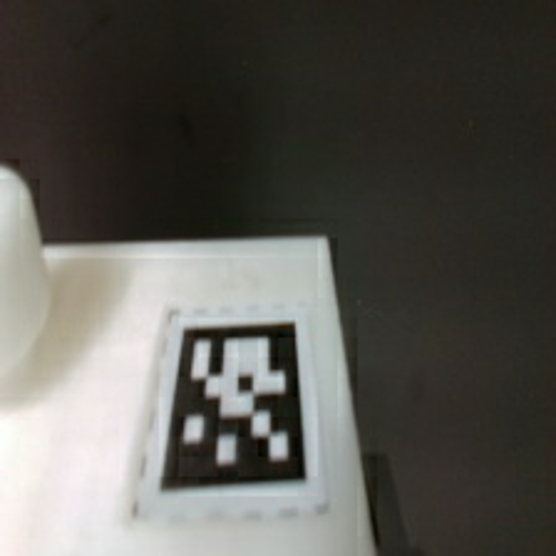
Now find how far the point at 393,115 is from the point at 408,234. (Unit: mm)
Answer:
Estimated: 30 mm.
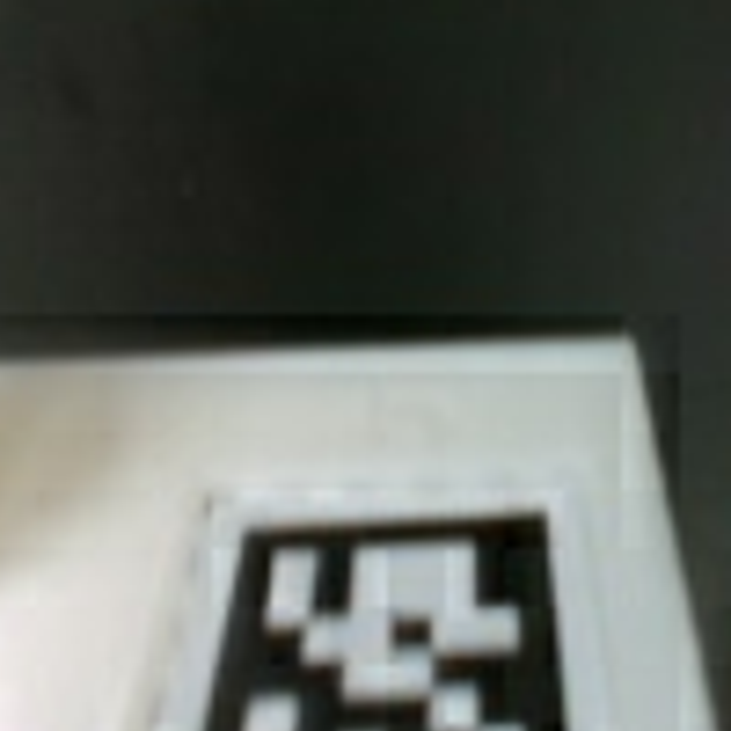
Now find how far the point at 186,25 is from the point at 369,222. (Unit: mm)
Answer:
Estimated: 26 mm.
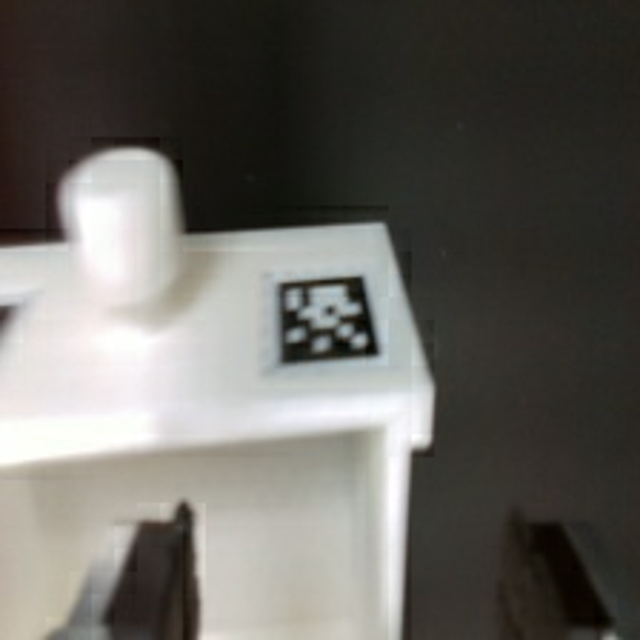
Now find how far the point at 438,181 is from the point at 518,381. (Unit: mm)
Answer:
Estimated: 65 mm.
